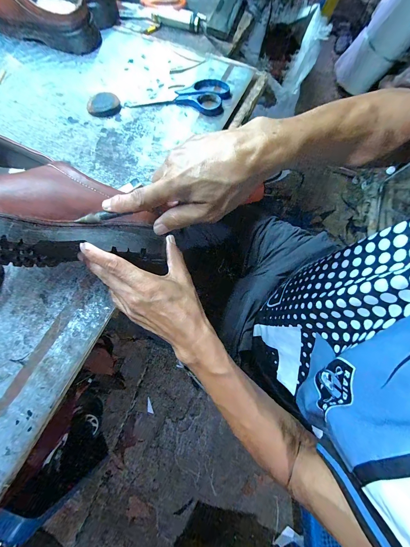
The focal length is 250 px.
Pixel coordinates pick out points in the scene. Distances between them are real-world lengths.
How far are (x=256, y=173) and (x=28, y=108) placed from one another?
0.46 metres

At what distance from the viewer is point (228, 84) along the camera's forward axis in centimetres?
44.1

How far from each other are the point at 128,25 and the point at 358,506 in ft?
2.70

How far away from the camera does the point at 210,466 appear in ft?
3.45

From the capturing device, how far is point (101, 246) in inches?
10.56

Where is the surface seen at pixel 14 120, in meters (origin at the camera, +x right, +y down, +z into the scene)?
(-0.326, -0.260, 0.424)

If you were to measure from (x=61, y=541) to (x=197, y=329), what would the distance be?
127.0cm

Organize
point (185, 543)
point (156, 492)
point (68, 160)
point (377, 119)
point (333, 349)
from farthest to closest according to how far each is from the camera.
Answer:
point (156, 492)
point (185, 543)
point (68, 160)
point (333, 349)
point (377, 119)

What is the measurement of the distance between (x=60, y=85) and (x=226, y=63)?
1.013ft

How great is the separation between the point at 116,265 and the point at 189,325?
102mm

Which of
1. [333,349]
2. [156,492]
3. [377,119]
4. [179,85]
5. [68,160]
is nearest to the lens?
[377,119]

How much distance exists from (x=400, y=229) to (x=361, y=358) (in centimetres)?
13.0

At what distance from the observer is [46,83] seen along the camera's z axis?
0.46 metres

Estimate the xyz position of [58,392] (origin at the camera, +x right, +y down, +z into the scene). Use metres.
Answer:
(-0.178, 0.145, 0.301)

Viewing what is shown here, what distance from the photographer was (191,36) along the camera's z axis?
1.779 ft

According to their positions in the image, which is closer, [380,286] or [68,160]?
[380,286]

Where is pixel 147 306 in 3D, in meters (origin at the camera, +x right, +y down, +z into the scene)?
(-0.062, 0.036, 0.267)

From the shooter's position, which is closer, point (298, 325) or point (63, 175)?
point (63, 175)

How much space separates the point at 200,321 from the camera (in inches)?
11.07

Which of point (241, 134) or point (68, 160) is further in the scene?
point (68, 160)

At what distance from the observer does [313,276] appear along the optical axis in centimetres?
34.2

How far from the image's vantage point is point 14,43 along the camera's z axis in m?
0.49

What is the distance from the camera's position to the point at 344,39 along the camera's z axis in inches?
68.93
